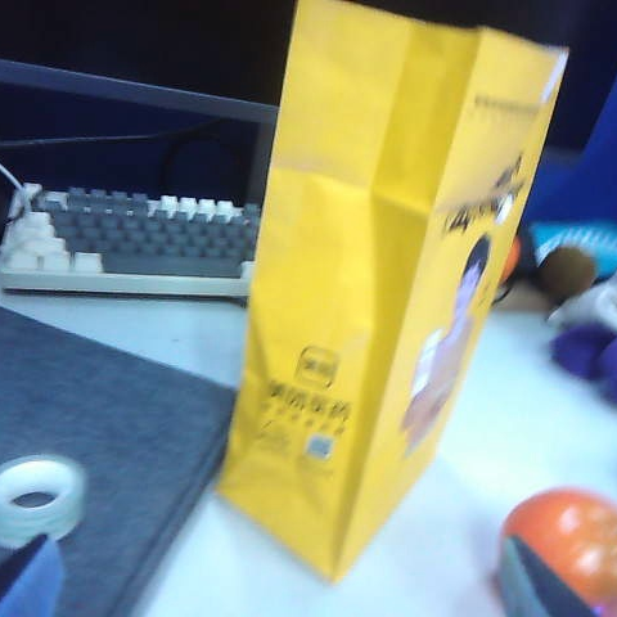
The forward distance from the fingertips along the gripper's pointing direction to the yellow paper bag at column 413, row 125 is 0.178 meters.
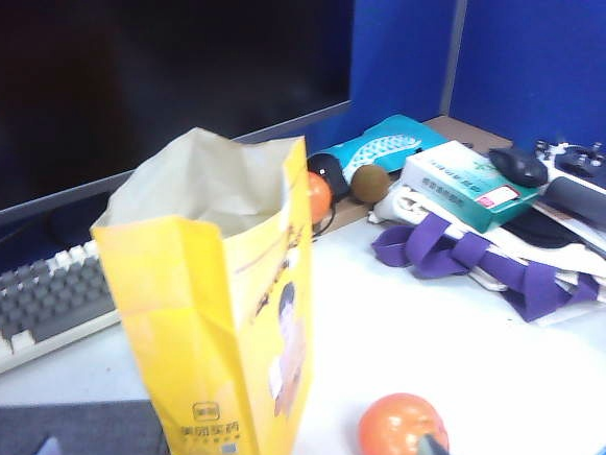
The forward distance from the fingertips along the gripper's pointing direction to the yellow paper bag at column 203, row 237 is 0.170 meters.
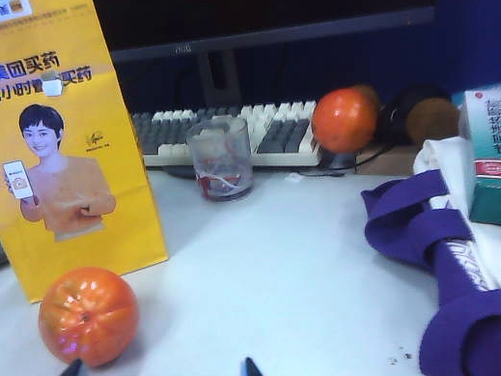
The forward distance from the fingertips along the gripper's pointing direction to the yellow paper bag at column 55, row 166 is 0.292 meters.
